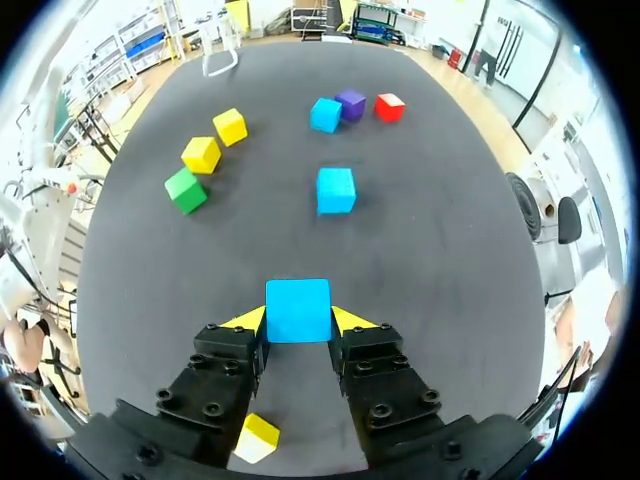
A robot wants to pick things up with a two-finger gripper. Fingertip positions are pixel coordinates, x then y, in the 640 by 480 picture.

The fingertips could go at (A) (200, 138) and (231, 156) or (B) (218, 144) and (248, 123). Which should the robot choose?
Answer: B

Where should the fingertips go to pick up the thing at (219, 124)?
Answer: [[212, 141], [250, 123]]

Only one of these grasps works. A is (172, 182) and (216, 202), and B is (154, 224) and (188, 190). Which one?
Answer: A

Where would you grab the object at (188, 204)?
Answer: [[171, 210], [208, 179]]

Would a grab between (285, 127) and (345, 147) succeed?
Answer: No

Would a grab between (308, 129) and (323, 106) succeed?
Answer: Yes

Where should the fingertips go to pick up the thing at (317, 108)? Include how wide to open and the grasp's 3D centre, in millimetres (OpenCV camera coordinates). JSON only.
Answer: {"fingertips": [[307, 114], [346, 125]], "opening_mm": 52, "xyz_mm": [26, -143, 240]}

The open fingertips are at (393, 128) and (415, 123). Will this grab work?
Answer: No

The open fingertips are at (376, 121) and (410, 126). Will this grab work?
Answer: No

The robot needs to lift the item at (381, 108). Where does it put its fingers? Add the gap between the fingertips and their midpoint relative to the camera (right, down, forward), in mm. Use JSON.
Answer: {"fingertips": [[365, 102], [411, 119]], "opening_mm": 73, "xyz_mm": [121, -179, 256]}

